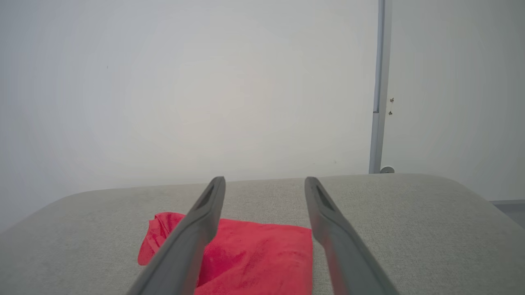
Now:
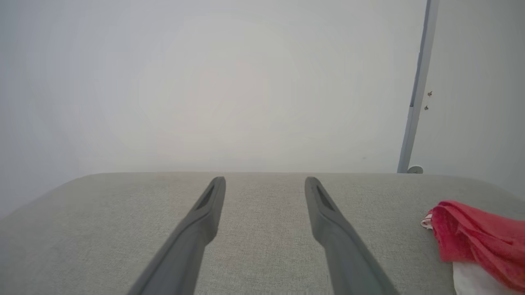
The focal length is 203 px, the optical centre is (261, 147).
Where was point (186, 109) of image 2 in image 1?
[169, 125]
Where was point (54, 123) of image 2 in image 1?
[40, 144]
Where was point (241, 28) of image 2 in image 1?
[216, 49]
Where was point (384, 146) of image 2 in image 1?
[356, 149]
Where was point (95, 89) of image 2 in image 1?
[80, 110]
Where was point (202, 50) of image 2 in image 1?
[181, 70]
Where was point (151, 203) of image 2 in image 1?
[136, 216]
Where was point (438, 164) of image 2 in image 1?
[407, 164]
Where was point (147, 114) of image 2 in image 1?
[131, 132]
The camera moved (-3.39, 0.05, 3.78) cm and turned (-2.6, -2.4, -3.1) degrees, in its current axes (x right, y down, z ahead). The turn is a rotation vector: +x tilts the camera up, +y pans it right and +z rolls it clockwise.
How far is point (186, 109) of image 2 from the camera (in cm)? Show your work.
In image 1: (169, 125)
Lens distortion: small
Without the rotation = (169, 125) rotated by (2.6, 2.4, 3.1) degrees = (180, 111)
Disparity in x = 180 - 186 = -6 px, too small to triangulate
Estimated depth ≈ 58.3 cm
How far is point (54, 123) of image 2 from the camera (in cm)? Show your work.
In image 1: (40, 144)
Lens distortion: too large to triangulate
Estimated depth ≈ 64.9 cm
